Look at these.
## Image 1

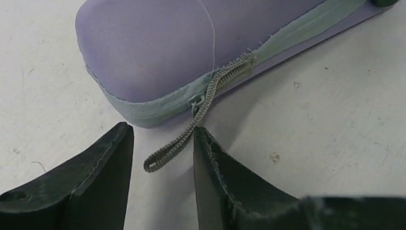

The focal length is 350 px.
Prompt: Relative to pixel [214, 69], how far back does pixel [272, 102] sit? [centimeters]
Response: 3.9

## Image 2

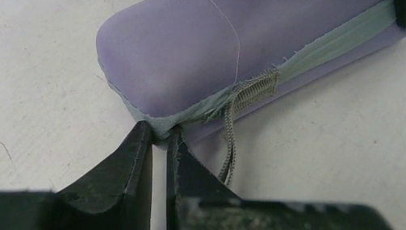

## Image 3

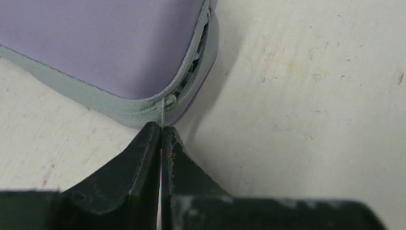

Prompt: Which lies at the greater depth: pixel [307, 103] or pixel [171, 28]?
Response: pixel [307, 103]

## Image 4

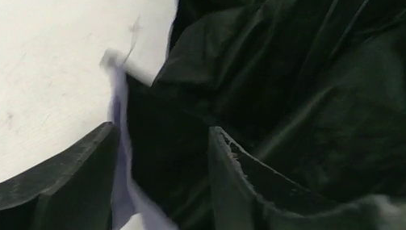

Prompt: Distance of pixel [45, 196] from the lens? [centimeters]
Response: 7.0

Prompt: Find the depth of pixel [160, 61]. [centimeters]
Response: 45.1

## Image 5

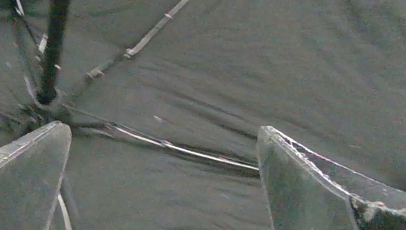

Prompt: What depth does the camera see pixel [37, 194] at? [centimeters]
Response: 11.6

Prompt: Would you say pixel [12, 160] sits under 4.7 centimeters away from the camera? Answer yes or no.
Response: no

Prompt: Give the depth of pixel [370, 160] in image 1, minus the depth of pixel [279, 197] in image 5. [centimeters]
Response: 4.3

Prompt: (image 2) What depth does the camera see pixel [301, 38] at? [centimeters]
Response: 15.1

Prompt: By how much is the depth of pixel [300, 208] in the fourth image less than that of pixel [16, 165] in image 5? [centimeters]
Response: 3.0

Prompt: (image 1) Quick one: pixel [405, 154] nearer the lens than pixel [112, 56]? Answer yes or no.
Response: no

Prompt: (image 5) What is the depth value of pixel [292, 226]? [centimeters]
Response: 11.1

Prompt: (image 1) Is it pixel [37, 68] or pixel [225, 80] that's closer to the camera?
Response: pixel [225, 80]

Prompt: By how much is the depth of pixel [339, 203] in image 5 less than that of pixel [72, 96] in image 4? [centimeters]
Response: 33.9

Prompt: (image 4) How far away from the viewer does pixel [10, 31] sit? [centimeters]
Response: 44.6

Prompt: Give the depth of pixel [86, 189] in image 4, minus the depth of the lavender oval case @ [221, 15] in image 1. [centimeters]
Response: -4.6

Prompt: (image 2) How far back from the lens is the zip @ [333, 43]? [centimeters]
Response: 16.3

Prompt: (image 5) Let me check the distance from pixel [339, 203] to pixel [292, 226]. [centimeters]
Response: 3.4

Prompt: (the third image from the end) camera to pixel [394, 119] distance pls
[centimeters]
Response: 15.2

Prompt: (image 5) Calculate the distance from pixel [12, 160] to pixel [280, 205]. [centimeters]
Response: 8.6

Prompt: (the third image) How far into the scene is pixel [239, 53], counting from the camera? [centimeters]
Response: 17.8

